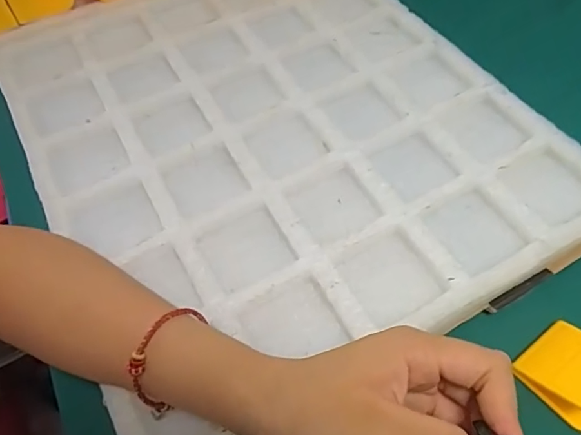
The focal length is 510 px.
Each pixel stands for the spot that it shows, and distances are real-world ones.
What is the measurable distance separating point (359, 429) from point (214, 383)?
7.2 cm

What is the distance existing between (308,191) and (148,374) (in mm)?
169

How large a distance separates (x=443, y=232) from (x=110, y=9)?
0.390 m

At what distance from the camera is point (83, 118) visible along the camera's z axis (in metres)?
0.422

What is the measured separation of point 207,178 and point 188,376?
18.6 centimetres

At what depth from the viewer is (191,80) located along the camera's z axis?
445 mm

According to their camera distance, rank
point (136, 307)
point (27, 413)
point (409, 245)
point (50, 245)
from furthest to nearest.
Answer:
point (27, 413), point (409, 245), point (50, 245), point (136, 307)

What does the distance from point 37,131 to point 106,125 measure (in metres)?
0.055

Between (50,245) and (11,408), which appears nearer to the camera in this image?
(50,245)

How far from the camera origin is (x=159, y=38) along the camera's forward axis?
482mm

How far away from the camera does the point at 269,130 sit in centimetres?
40.6

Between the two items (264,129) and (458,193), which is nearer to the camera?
(458,193)

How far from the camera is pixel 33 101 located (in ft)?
1.450

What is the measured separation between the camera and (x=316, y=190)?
0.366m

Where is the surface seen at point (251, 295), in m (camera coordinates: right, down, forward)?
(-0.024, 0.048, 0.317)

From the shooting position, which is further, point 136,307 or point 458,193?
point 458,193

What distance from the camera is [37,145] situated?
0.414 metres

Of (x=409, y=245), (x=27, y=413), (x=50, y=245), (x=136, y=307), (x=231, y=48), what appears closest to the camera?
(x=136, y=307)

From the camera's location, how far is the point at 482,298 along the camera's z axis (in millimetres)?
302

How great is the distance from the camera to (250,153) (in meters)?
0.395

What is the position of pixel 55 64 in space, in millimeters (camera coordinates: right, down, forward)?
(-208, -135, 468)

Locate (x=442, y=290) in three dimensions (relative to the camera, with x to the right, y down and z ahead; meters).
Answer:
(0.093, 0.045, 0.306)

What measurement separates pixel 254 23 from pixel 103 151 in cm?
18.6
